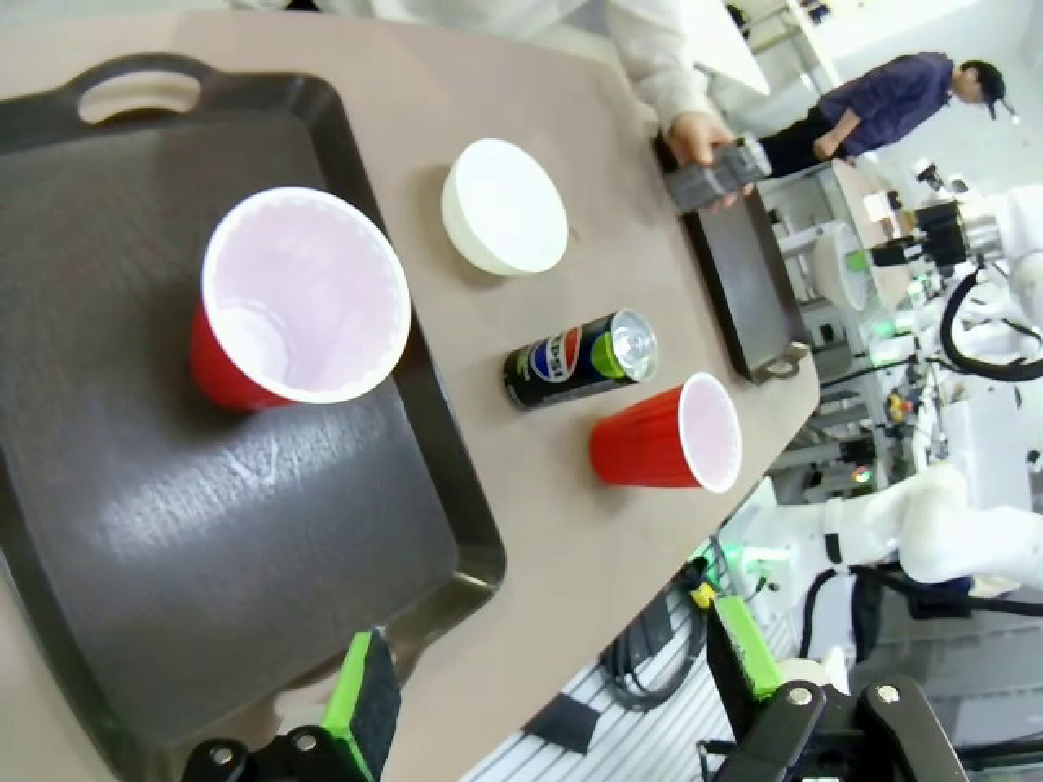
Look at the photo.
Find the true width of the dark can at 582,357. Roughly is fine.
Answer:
5 cm
